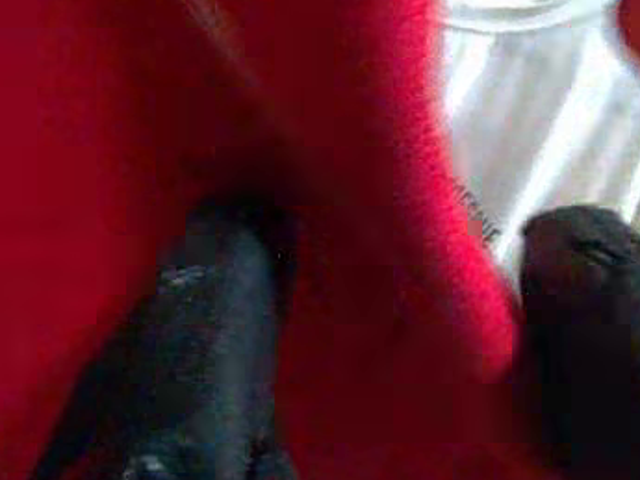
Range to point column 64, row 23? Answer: 0.087 metres
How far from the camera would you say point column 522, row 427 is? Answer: 0.082 metres
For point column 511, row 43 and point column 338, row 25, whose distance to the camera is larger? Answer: point column 511, row 43
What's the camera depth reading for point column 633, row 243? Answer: 0.080 metres
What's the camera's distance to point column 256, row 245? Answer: 0.079 metres
